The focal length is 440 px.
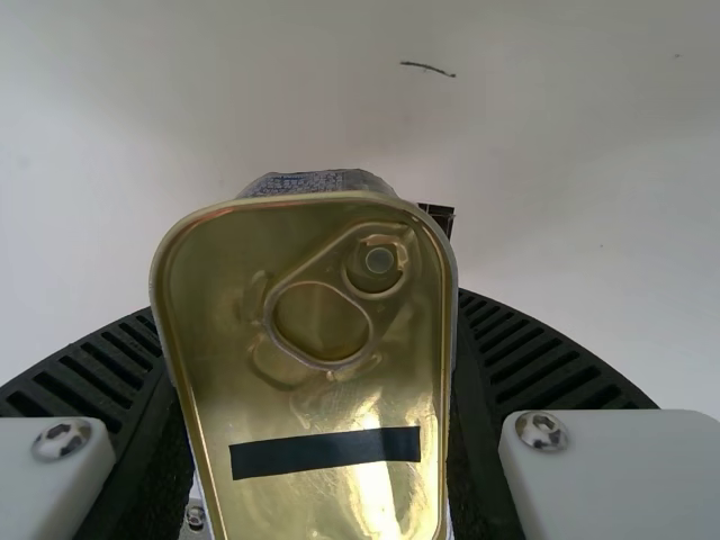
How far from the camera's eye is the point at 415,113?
0.18 metres

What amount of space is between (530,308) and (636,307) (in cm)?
4.9

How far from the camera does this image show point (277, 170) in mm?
199

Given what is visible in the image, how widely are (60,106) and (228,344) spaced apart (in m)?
0.18

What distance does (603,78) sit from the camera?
0.576 feet

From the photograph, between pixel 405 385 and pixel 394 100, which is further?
pixel 394 100

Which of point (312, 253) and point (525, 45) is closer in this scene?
point (312, 253)

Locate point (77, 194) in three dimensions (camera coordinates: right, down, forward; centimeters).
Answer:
(-13.4, -3.6, 20.7)

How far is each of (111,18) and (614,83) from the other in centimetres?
20.8

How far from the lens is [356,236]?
0.08m

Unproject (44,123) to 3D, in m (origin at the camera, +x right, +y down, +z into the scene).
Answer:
(-0.143, -0.066, 0.197)

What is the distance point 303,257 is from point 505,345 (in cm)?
4.4

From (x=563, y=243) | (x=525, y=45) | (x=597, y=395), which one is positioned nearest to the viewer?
(x=597, y=395)

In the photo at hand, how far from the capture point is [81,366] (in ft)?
0.27

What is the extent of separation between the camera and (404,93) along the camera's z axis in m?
0.18

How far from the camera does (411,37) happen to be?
0.577 feet

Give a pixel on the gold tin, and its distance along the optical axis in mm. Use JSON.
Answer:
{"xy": [322, 393], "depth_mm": 86}

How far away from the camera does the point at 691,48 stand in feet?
0.56
